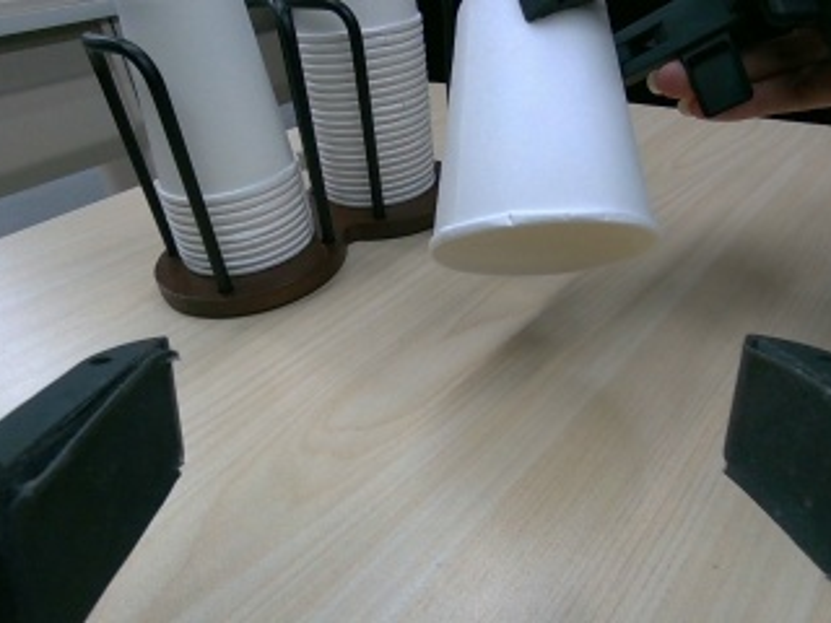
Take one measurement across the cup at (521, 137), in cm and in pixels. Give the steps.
Actual size ≈ 5.8 cm
Edge pixels: (447, 136), (632, 140)
Size in pixels = √((632 − 447)² + (140 − 136)²) = 185 px
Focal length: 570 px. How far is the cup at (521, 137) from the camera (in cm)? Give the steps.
Distance from the camera = focal length × actual size / size in pixels = 570 × 5.8 / 185 = 17.9 cm
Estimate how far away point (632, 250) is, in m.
0.190
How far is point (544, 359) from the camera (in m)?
0.233
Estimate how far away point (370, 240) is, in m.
0.334
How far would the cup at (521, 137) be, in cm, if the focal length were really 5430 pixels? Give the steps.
Distance from the camera = focal length × actual size / size in pixels = 5430 × 5.8 / 185 = 170.2 cm
